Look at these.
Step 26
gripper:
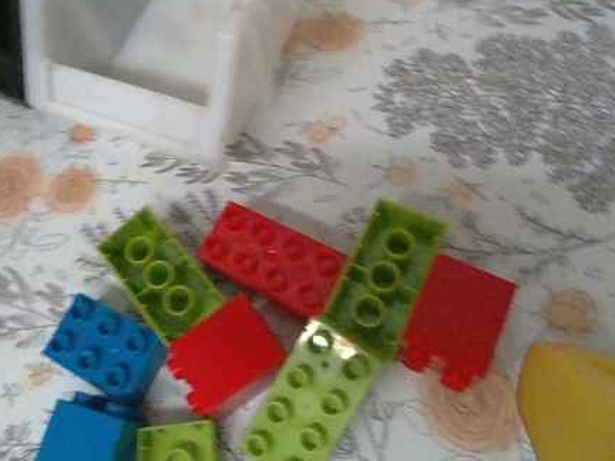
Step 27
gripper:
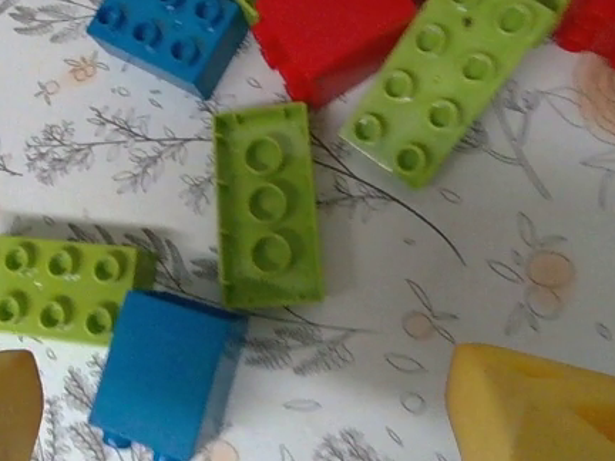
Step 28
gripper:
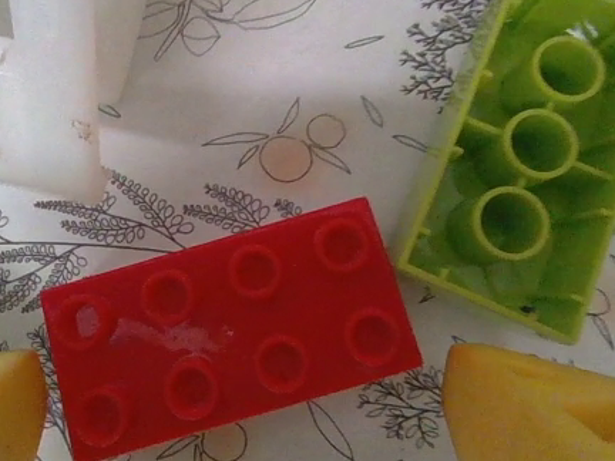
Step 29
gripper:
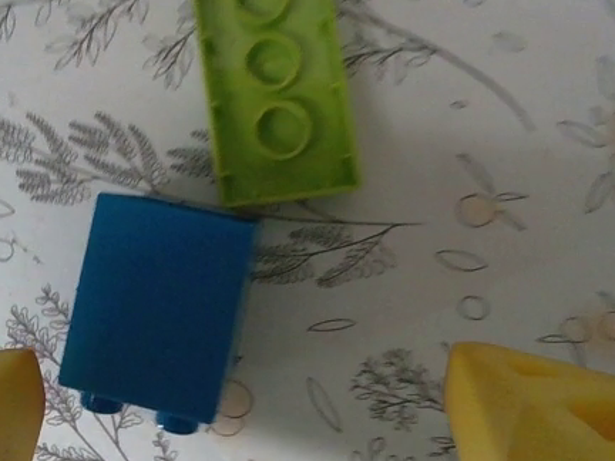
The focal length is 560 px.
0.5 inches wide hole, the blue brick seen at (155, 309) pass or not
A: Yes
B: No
B

